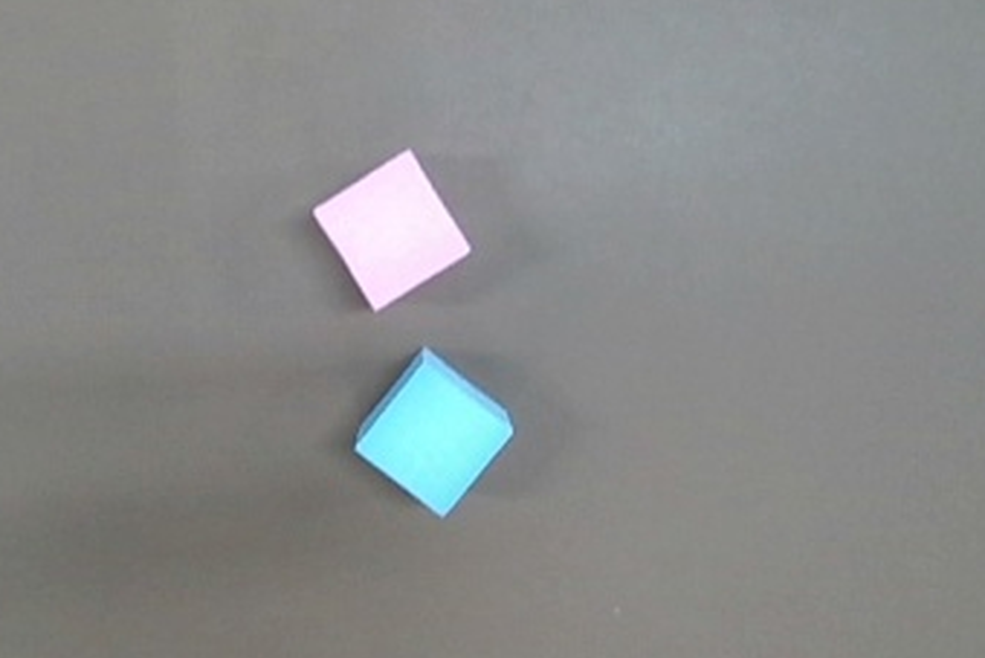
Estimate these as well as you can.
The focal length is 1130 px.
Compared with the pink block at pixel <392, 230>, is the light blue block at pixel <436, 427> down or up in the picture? Down.
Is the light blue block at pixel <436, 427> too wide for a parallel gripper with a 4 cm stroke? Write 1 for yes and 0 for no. 1
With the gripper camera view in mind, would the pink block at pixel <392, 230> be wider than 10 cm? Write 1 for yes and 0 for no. 0
